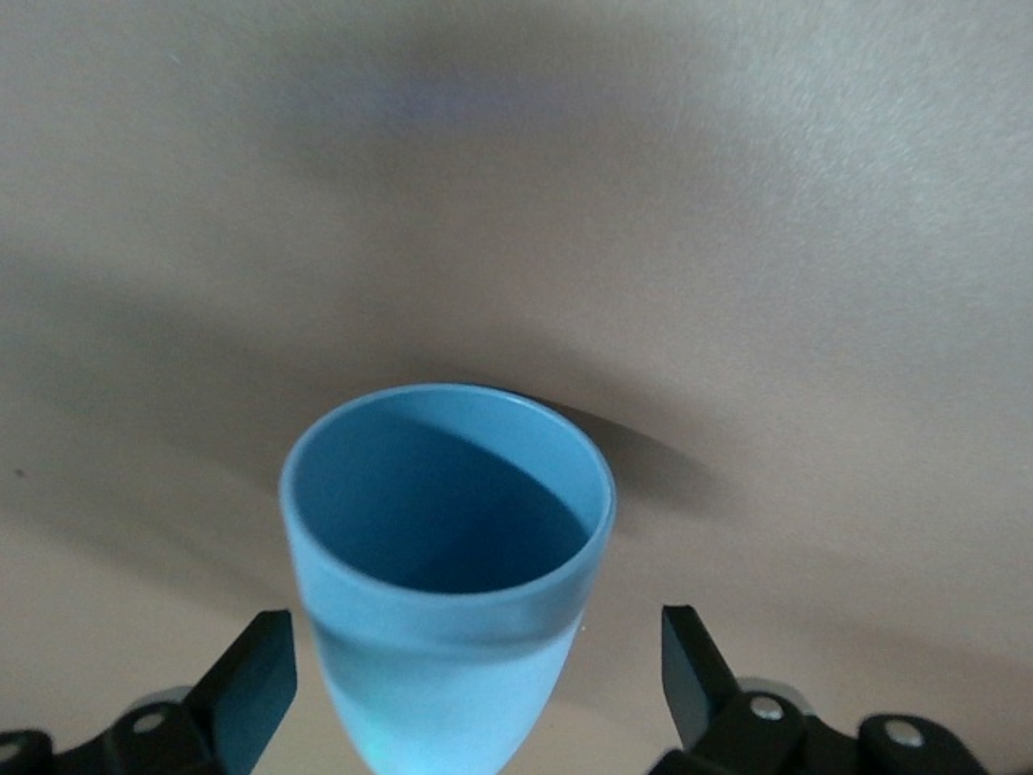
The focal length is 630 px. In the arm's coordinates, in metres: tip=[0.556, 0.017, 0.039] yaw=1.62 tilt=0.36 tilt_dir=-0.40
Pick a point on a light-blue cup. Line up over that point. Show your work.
Light-blue cup: pixel (449, 507)
Spot straight below the gripper: (479, 617)
Gap right in the image ≈ -0.017 m
Gap up in the image ≈ 0.009 m
Image right, in the arm's axes = (cos(yaw), sin(yaw)) = (cos(1.62), sin(1.62)) = (-0.049, 0.999)
Image up, in the arm's axes = (-sin(yaw), cos(yaw)) = (-0.999, -0.049)
Move = gap right × image right + gap up × image up = -0.017 × (-0.049, 0.999) + 0.009 × (-0.999, -0.049) = (-0.008, -0.017) m
New position = tip + move = (0.556, 0.017) + (-0.008, -0.017) = (0.548, 0.000) m
Distance to move = √((-0.008)² + (-0.017)²) = 0.019 m
Lined up to begin with (within 0.02 m)? 0.019 < 0.02, so yes
